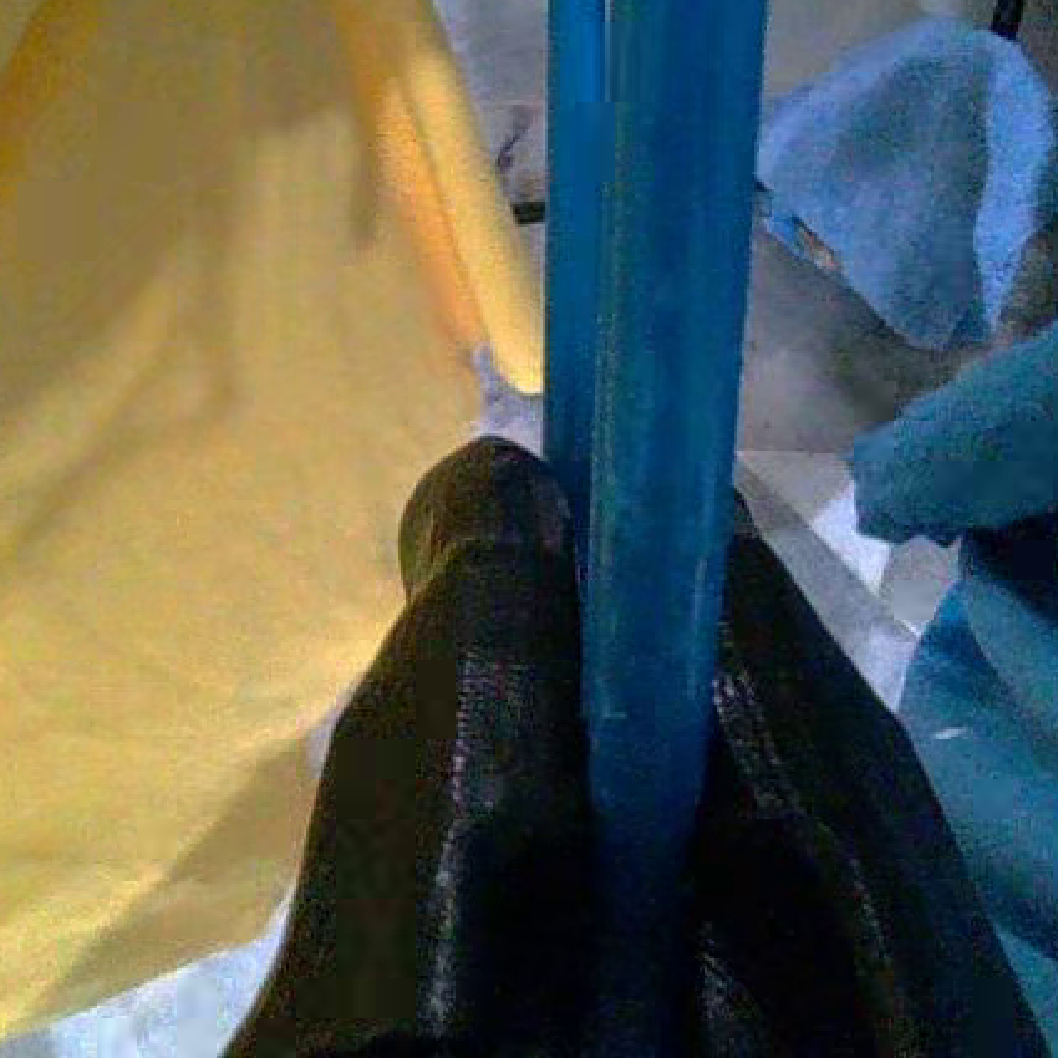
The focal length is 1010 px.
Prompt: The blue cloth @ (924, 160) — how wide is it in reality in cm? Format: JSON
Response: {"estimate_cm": 19.0}

